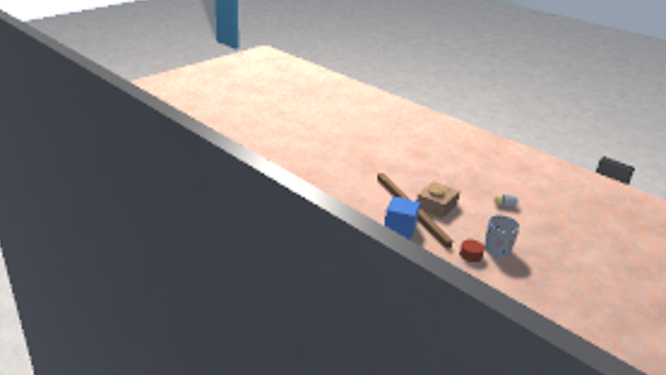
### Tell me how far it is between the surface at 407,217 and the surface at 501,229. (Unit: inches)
6.2 inches

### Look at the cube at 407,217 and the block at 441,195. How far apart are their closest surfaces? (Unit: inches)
1.9 inches

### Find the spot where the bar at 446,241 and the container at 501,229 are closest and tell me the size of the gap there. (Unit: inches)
2.1 inches

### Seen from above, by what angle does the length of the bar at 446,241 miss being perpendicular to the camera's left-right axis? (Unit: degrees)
27 degrees

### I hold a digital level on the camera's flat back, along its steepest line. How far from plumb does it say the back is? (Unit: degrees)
31 degrees

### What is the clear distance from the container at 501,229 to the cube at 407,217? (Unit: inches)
4.4 inches

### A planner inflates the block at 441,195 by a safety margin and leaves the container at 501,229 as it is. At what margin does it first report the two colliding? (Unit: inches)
3.6 inches

